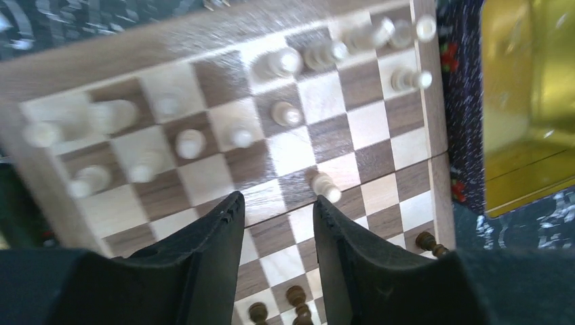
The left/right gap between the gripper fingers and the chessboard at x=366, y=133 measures 2.6 inches to the right.
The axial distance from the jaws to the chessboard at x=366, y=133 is 3.0 inches.
